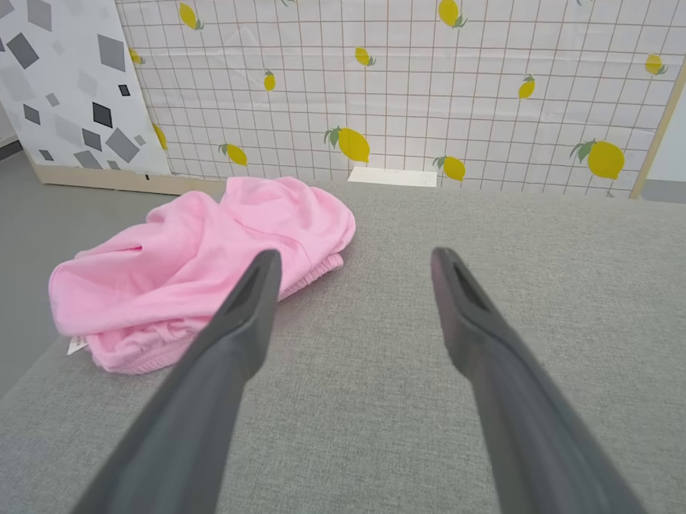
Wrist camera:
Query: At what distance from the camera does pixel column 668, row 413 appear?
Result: 22.0 centimeters from the camera.
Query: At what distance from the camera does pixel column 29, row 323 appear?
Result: 80.2 centimeters from the camera.
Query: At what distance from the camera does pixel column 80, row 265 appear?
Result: 26.1 centimeters from the camera.
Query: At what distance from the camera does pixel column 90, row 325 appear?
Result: 24.5 centimeters from the camera.
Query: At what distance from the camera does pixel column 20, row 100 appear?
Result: 104.7 centimeters from the camera.
